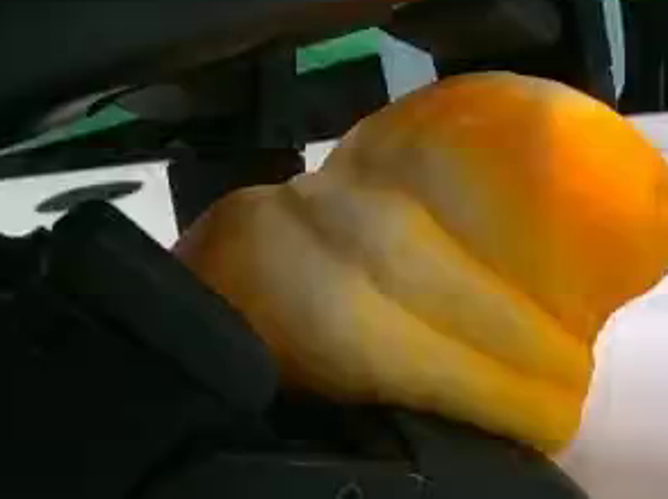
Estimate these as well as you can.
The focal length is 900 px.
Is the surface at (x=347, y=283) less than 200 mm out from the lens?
Yes

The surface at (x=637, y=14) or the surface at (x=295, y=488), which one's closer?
That's the surface at (x=295, y=488).

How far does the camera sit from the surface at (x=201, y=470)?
About 89 mm from the camera.

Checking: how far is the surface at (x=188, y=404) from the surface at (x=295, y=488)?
Roughly 14 mm.

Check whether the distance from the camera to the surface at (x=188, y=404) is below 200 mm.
Yes

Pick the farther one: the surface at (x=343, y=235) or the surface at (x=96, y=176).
The surface at (x=96, y=176) is farther.

